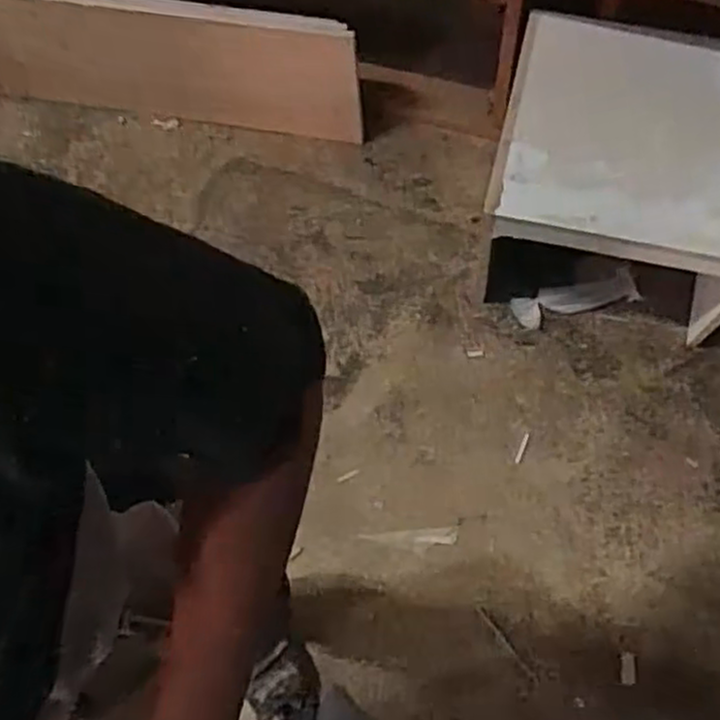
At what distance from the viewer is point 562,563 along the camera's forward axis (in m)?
1.30

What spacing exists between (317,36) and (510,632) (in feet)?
3.61

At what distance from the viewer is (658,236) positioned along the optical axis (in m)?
1.15

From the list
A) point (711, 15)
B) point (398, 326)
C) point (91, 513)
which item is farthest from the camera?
point (398, 326)

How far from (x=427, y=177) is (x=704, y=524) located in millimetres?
842

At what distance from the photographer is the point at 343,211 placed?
5.069ft

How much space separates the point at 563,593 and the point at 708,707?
0.29m

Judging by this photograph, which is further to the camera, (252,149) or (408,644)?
(252,149)

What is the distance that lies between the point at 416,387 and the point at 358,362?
0.394 ft

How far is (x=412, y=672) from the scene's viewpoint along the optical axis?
1.26 meters

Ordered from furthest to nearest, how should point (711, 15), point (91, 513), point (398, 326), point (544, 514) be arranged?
point (398, 326), point (544, 514), point (711, 15), point (91, 513)

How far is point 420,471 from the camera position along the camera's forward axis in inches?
54.51

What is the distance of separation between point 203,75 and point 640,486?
1117mm

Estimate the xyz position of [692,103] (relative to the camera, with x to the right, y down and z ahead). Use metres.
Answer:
(0.523, -0.403, 1.170)

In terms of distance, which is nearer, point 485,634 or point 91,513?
point 91,513

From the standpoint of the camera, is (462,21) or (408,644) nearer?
(408,644)

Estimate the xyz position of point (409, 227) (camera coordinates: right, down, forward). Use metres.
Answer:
(0.101, -0.268, 1.541)

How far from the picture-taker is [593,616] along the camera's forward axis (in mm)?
1273

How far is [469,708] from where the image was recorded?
4.049ft

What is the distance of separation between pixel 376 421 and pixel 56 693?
999 mm

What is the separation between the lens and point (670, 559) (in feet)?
4.22

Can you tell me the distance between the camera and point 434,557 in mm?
1317

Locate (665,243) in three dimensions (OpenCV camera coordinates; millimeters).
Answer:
(468, -178, 1146)
